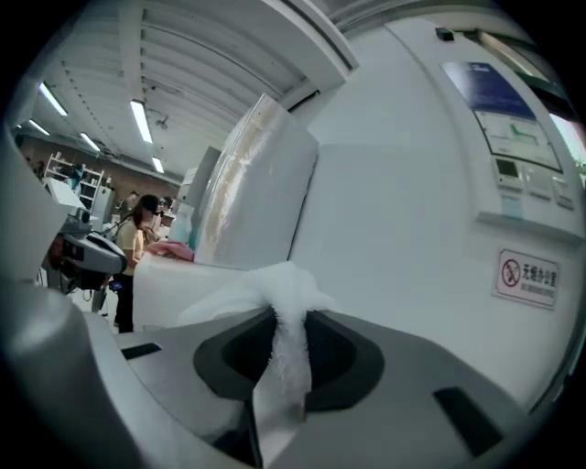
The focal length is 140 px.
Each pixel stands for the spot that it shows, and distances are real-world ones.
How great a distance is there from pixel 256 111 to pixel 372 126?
478 millimetres

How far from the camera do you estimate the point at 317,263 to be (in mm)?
498

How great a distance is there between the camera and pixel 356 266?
397 mm

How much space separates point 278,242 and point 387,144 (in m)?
0.572

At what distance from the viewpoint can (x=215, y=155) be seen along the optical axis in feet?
2.230

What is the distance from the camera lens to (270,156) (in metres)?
0.461

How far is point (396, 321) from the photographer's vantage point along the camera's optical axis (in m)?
0.275

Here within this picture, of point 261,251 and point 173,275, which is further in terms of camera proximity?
point 261,251

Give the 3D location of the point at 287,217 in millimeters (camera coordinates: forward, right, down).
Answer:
(560, -22, -73)

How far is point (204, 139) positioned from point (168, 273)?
2.894 m

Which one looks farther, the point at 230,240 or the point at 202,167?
the point at 202,167

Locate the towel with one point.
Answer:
(287, 301)

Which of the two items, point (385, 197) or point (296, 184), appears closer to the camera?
point (385, 197)

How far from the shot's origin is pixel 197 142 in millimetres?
2074

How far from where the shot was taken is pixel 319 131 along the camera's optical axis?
69.4 cm

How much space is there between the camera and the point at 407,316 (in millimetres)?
261

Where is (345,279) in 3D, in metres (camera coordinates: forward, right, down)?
(0.409, 0.166, 0.141)

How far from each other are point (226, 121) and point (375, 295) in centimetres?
250.4
